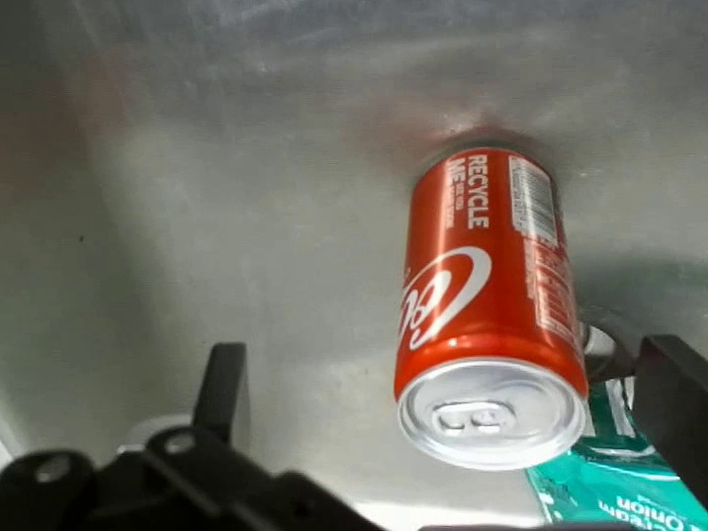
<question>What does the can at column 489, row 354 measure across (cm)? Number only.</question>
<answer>5.3</answer>
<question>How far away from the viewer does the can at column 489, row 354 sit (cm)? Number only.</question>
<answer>19.9</answer>
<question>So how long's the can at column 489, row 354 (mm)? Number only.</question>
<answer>113</answer>
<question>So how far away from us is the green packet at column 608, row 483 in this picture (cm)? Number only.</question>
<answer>31.6</answer>
